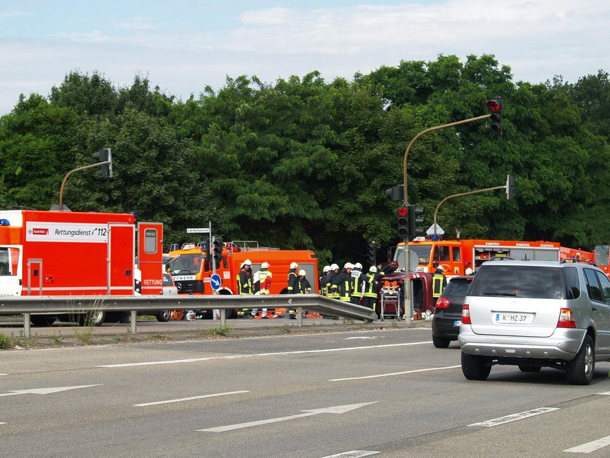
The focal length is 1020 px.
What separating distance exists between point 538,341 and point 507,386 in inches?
29.6

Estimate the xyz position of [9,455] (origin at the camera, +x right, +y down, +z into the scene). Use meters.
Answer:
(-2.29, 1.76, 7.88)

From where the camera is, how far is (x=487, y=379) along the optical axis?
1487 cm

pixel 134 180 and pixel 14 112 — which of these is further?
pixel 14 112

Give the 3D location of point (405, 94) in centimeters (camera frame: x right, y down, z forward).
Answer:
(652, -873, 6611)

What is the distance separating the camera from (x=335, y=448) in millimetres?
8357

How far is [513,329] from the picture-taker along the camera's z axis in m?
14.0

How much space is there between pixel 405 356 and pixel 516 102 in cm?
5083

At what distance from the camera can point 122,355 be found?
1774 centimetres

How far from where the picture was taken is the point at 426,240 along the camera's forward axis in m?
47.7

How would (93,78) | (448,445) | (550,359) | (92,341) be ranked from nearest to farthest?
(448,445) < (550,359) < (92,341) < (93,78)

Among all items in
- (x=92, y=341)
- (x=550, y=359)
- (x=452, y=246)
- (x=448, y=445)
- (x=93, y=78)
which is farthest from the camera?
(x=93, y=78)

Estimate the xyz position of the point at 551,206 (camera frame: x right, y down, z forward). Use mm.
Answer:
(16642, -1488, 69120)

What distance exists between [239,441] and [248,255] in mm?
29271

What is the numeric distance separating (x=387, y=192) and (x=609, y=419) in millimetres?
20509

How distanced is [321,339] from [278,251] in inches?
634

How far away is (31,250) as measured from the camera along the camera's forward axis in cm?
2577

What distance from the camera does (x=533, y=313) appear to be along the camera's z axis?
46.0 feet

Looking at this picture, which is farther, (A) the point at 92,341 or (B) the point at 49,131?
(B) the point at 49,131

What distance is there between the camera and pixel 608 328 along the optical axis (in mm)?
15402

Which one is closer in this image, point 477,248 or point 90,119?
point 477,248

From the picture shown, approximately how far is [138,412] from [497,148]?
57.1 meters

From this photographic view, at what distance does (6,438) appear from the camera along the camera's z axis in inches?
343
